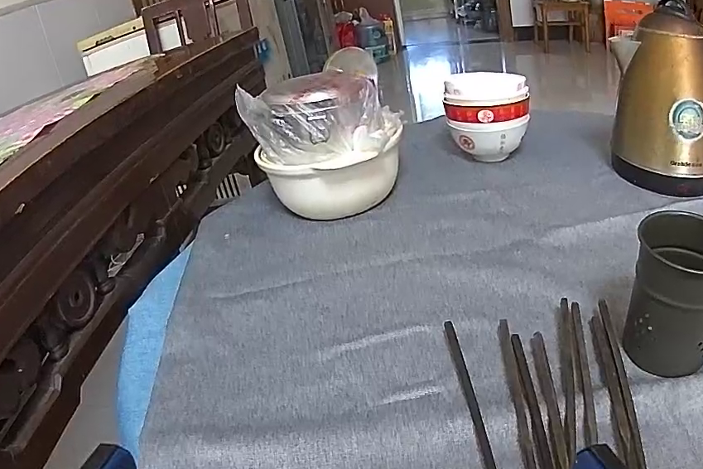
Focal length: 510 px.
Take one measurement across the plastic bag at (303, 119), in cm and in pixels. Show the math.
Real span ≈ 15.4 cm
Opposite edges: (250, 129), (383, 106)
Apparent span = √((383 − 250)² + (129 − 106)²) = 135 px
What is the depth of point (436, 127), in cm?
80.7
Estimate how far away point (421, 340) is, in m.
0.419
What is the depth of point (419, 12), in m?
4.404
